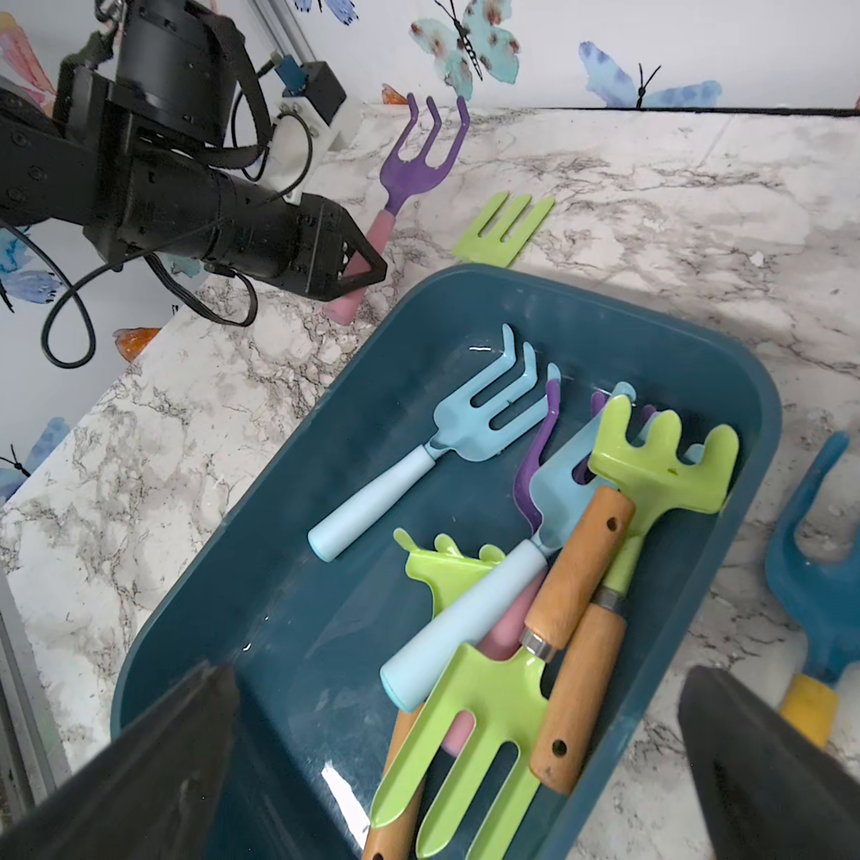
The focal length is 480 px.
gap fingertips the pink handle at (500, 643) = 160 mm.
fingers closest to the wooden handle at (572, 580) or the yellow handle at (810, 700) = The wooden handle.
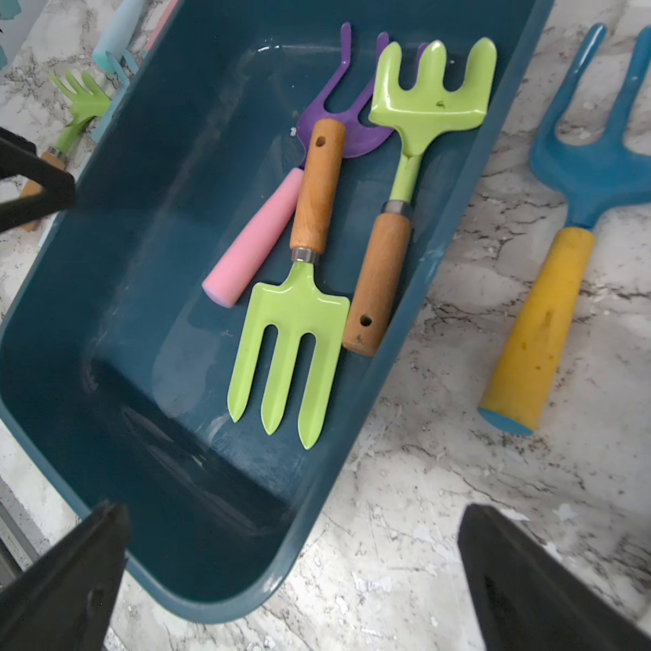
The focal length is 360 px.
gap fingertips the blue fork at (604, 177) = 228 mm.
